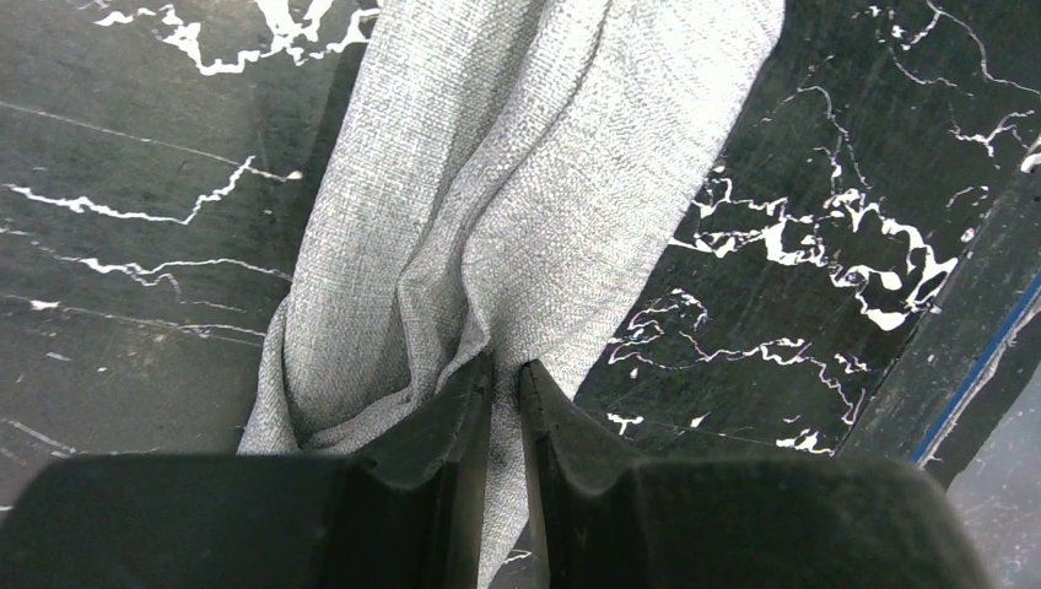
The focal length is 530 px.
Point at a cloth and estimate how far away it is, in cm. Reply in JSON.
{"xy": [544, 111], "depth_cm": 12.2}
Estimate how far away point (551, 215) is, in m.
0.131
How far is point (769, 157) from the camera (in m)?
0.167
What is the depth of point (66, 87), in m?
0.100
